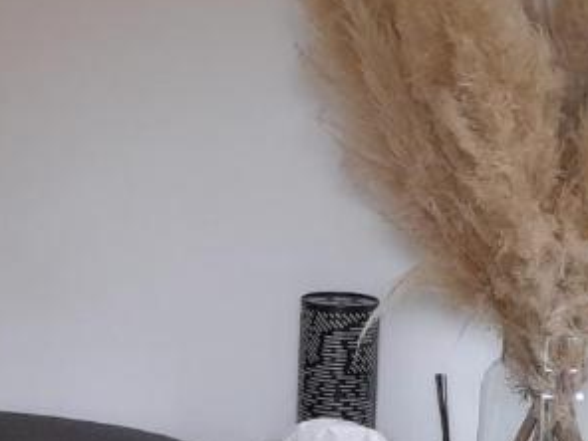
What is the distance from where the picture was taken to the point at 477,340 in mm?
2650

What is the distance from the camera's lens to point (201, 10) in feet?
8.96

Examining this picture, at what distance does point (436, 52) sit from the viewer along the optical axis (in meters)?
2.30

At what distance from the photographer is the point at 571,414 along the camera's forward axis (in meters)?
2.35

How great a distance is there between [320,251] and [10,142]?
56cm

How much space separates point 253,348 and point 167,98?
0.42 m

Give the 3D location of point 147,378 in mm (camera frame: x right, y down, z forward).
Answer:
(-236, 257, 2829)

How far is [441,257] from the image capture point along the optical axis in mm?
2460

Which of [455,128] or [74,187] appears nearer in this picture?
[455,128]

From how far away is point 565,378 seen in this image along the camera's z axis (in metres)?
2.34

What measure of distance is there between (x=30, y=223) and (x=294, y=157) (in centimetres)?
47

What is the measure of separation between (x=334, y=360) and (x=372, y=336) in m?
0.06

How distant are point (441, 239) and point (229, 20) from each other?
0.52 metres

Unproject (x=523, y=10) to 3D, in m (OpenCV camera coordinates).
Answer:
(0.30, -0.28, 2.40)

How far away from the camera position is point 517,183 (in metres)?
2.24

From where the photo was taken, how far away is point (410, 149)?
242 cm

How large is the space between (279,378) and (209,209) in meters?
0.29

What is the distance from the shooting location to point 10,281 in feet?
9.48

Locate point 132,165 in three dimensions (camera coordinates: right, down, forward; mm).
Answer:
(-258, -88, 2795)

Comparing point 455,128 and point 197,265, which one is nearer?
point 455,128
